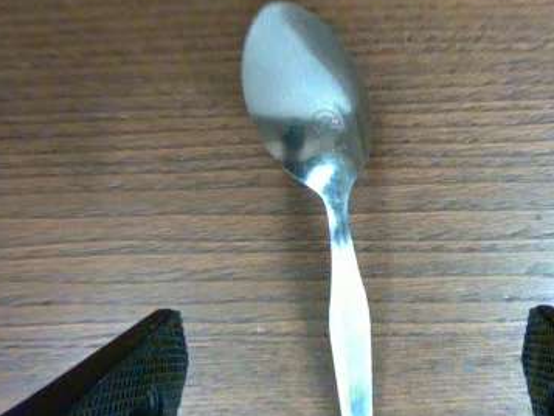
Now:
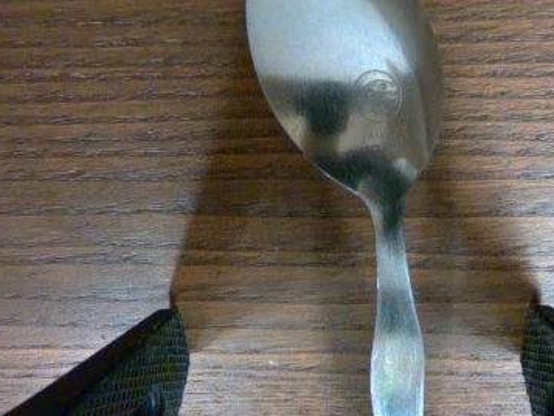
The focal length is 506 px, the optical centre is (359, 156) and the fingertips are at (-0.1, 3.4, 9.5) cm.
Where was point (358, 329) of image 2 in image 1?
[323, 300]
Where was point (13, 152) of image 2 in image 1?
[72, 172]
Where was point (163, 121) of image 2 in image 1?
[181, 148]
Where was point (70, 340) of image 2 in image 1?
[106, 316]
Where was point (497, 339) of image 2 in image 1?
[427, 305]
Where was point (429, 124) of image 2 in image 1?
[363, 145]
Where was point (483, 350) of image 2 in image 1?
[417, 314]
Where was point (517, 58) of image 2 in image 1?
[425, 100]
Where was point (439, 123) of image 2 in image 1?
[371, 145]
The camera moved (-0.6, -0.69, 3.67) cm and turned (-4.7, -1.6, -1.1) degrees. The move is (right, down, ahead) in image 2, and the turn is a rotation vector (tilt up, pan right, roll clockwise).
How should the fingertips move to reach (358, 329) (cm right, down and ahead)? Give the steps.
In image 1: (323, 300)
Lens distortion: small
Without the rotation = (323, 300) rotated by (4.7, 1.6, 1.1) degrees = (335, 255)
Parallax in y = 255 − 329 = -74 px
Pixels from centre = 255 − 156 = 99 px
Depth = (focal length × move down − pixels from centre × move ahead) ÷ parallax = (506 × (-0.69) − 99 × 3.67) ÷ (-74) = (-349.14 − 363.33) ÷ (-74) = -712.47 ÷ (-74) = 9.6 cm
Right of the camera = (x − centre x) × depth ÷ focal length = (358 − 359) × 9.6 ÷ 506 = 0.0 cm
Down from the camera = (y − centre y) × depth ÷ focal length = (329 − 156) × 9.6 ÷ 506 = 3.3 cm
From the fingertips = (right, down, depth) − fingertips = (0.0, 3.3, 9.6) − (-0.1, 3.4, 9.5) = (0.1, -0.1, 0.1) cm
Between the fingers? yes
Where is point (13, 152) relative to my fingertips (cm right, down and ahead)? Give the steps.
In image 1: (72, 172)
Lens distortion: small
Without the rotation = (72, 172) rotated by (4.7, 1.6, 1.1) degrees = (90, 125)
Parallax in x = 90 − 13 = 77 px
Pixels from centre = 90 − 359 = -269 px
Depth = (focal length × move right − pixels from centre × move ahead) ÷ parallax = (506 × (-0.6) − (-269) × 3.67) ÷ 77 = (-303.6 − (-987.23)) ÷ 77 = 683.63 ÷ 77 = 8.9 cm
Right of the camera = (x − centre x) × depth ÷ focal length = (13 − 359) × 8.9 ÷ 506 = -6.1 cm
Down from the camera = (y − centre y) × depth ÷ focal length = (152 − 156) × 8.9 ÷ 506 = -0.1 cm
From the fingertips = (right, down, depth) − fingertips = (-6.1, -0.1, 8.9) − (-0.1, 3.4, 9.5) = (-6.0, -3.5, -0.6) cm
Between the fingers? no
